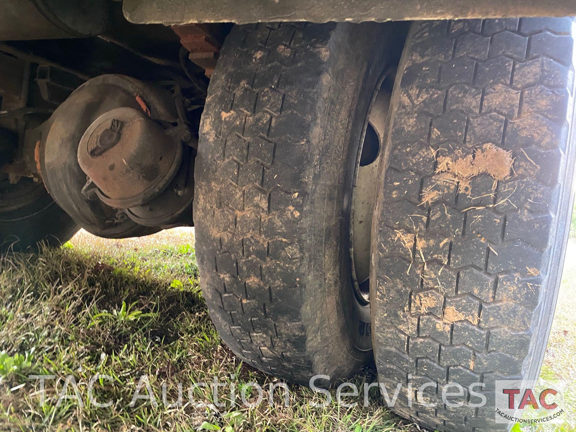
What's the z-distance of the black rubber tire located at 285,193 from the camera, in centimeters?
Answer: Roughly 108.0 cm.
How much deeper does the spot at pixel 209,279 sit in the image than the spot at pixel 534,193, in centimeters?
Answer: Roughly 25.0 cm.
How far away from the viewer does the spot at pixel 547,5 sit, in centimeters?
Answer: Roughly 77.7 cm.
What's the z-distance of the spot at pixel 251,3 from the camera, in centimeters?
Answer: Roughly 89.6 cm.
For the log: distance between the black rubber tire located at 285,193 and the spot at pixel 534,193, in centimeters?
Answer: Roughly 49.7 cm.
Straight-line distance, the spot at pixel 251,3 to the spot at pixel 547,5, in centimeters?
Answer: Roughly 49.3 cm.
